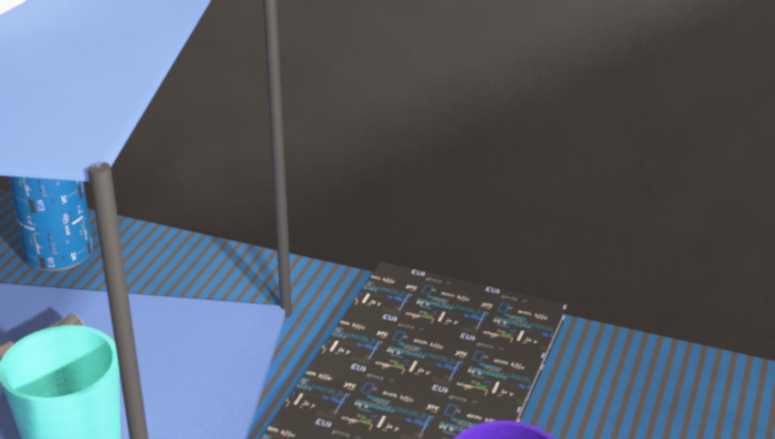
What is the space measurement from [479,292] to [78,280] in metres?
0.31

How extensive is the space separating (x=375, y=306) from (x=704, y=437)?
249 mm

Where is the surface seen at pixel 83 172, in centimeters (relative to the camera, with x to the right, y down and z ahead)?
(-11.9, -1.8, 48.4)

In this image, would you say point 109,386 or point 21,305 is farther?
point 21,305

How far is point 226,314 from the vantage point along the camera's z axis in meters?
0.90

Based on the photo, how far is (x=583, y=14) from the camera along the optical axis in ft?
3.68

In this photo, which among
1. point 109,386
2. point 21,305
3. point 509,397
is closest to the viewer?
point 109,386

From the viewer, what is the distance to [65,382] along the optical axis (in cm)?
74.1

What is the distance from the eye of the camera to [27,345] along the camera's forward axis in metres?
0.72

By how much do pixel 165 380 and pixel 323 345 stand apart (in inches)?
4.39

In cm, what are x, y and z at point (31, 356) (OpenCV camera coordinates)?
(-20.8, 8.0, 72.1)

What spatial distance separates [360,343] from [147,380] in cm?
14.9

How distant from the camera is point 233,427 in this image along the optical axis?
0.80 metres

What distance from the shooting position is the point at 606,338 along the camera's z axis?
35.04 inches

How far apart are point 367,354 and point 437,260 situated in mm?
479

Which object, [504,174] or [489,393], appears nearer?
[489,393]

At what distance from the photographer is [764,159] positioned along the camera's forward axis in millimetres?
1133

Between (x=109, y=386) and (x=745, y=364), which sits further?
(x=745, y=364)

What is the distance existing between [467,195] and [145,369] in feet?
1.66

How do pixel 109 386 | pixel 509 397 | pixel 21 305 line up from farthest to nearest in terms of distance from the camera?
pixel 21 305, pixel 509 397, pixel 109 386

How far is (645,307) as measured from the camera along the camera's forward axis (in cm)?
126.6

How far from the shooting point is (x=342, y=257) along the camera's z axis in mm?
1374

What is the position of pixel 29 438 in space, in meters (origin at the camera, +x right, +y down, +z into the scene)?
(-0.202, 0.124, 0.698)
